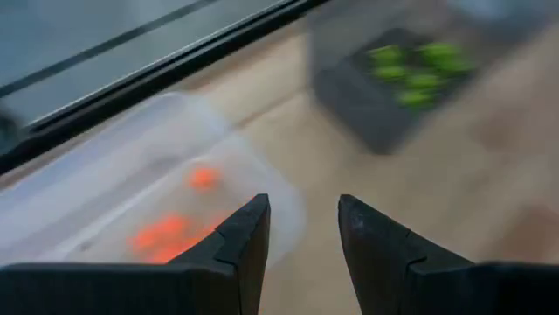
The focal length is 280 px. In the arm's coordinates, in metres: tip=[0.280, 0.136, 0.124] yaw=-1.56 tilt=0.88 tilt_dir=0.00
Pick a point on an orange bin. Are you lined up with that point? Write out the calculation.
Orange bin: pixel (132, 210)
Spot straight below the gripper: (292, 269)
Error right in the picture: about -0.142 m
Error up in the picture: about 0.049 m
Picture right, in the arm's axes = (cos(yaw), sin(yaw)) = (cos(-1.56), sin(-1.56)) = (0.011, -1.000)
Picture up, in the arm's axes = (-sin(yaw), cos(yaw)) = (1.000, 0.011)
Move = error right * picture right + error up * picture up = -0.142 * (0.011, -1.000) + 0.049 * (1.000, 0.011) = (0.047, 0.143) m
New position = tip + move = (0.280, 0.136) + (0.047, 0.143) = (0.327, 0.279) m
Distance to move = sqrt(0.047^2 + 0.143^2) = 0.151 m
Lined up (within 0.02 m)? 0.151 >= 0.02, so no
